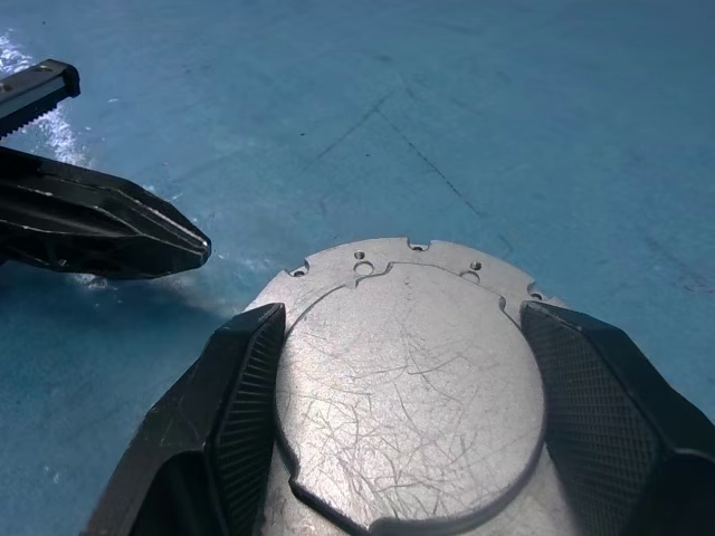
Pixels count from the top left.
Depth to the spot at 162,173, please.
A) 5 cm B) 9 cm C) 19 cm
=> C) 19 cm
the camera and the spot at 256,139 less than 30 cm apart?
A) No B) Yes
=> B) Yes
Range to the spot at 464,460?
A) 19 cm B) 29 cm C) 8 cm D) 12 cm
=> C) 8 cm
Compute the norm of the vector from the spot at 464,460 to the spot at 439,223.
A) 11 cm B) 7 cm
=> A) 11 cm
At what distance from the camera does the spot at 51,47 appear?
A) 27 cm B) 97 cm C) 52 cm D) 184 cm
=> A) 27 cm
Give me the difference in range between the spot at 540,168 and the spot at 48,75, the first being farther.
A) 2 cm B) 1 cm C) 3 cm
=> C) 3 cm
